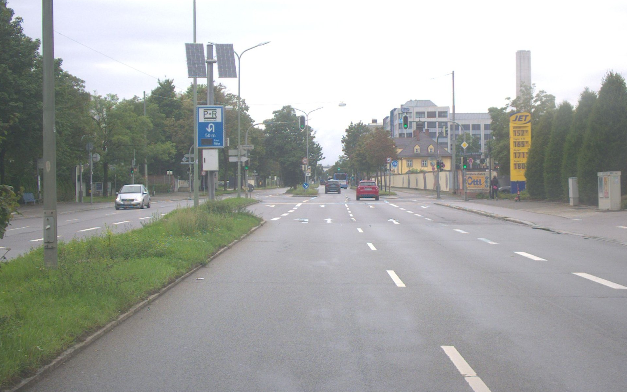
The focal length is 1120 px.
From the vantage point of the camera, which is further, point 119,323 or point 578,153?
point 578,153

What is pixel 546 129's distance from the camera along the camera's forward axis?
261ft

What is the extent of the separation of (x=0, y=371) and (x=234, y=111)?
106 feet

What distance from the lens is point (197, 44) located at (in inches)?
1577

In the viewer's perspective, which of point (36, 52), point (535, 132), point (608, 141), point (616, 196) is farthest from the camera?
point (535, 132)

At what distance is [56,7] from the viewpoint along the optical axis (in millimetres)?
14793

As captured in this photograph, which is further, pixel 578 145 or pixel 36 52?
pixel 36 52

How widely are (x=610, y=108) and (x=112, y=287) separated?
44.0 meters

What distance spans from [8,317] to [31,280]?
4.34 meters

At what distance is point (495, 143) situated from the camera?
79861mm

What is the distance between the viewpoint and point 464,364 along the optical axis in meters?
9.50

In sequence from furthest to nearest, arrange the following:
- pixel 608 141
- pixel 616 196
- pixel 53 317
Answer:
pixel 608 141 → pixel 616 196 → pixel 53 317

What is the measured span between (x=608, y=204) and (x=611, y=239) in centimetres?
2108

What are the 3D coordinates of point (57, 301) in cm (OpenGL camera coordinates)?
(-262, -107, -1151)

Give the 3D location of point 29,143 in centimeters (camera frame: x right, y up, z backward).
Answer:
(-1706, 312, -6740)

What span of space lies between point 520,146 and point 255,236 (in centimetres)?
4963

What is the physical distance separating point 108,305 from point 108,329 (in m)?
0.97

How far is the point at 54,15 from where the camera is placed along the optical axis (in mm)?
14780

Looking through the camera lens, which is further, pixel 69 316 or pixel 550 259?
pixel 550 259

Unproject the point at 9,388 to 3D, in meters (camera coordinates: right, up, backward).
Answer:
(-2.05, -1.29, -7.58)

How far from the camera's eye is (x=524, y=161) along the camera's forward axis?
7721cm

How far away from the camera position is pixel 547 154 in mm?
67820

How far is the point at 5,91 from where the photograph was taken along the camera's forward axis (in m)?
64.7
